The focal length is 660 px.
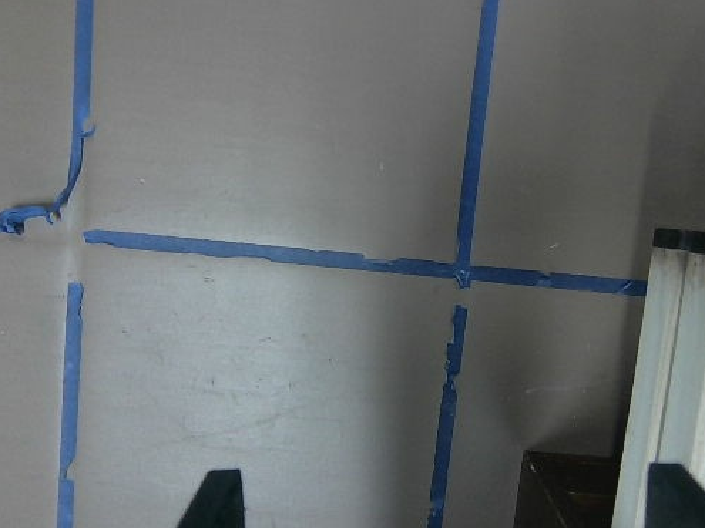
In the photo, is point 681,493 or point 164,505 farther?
point 164,505

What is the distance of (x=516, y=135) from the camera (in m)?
0.400

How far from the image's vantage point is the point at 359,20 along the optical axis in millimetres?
393

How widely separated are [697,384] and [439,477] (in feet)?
0.697

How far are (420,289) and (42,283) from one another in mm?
236

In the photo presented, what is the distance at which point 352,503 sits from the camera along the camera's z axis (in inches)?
17.23

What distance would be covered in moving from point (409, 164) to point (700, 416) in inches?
8.55

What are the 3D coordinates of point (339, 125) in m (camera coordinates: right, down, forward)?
(-0.008, -0.085, 0.403)

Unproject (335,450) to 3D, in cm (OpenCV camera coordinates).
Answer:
(-1.1, 12.1, 43.3)

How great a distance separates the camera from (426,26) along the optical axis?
0.393 meters

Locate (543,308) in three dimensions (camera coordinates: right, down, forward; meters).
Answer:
(0.121, 0.028, 0.415)

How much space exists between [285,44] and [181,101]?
7.2 cm

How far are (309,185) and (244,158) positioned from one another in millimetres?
43

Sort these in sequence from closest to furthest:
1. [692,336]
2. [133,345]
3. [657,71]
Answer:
[692,336] < [657,71] < [133,345]

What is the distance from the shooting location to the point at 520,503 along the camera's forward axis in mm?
424

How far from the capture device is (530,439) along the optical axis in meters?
0.428

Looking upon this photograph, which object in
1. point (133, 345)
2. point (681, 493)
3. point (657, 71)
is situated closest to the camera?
point (681, 493)

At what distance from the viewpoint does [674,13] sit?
0.387m

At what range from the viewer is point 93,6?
1.302ft

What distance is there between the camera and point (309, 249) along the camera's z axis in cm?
41.4

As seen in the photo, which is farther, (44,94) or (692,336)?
(44,94)

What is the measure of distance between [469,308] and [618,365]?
4.11 inches
